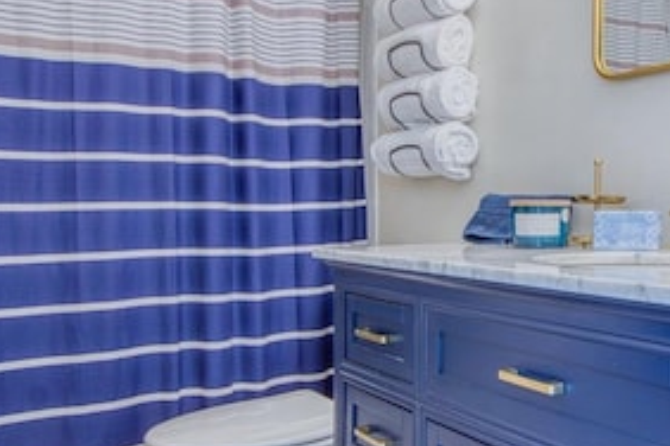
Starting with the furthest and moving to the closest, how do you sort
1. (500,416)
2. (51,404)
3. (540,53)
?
(51,404) → (540,53) → (500,416)

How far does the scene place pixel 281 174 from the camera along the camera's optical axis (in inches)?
92.5

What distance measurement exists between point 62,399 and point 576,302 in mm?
1627

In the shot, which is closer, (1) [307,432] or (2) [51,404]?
(1) [307,432]

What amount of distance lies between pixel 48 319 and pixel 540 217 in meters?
1.32

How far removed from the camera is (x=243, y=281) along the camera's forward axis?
7.71ft

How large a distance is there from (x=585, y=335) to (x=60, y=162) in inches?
63.7

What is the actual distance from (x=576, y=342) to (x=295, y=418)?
111cm

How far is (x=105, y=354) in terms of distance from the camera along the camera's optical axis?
2212 mm

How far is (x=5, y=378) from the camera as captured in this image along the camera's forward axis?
2.13 meters

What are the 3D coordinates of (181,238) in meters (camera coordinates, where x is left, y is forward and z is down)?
(0.41, 2.27, 0.04)

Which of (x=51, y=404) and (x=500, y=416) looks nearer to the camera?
(x=500, y=416)

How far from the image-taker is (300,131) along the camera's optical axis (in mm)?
2381

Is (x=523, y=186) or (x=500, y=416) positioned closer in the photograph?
(x=500, y=416)

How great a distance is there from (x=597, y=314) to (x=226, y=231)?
155cm

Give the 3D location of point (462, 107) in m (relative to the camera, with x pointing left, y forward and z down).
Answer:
(-0.33, 1.94, -0.29)

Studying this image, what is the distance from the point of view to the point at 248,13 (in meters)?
2.30

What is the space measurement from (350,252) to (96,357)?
1.03 metres

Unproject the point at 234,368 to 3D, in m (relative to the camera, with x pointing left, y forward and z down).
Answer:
(0.27, 2.34, 0.41)

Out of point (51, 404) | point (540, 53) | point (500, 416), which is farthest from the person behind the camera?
point (51, 404)

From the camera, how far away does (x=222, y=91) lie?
89.7 inches

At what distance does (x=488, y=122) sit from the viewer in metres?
1.94

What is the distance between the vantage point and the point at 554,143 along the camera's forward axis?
5.64 ft
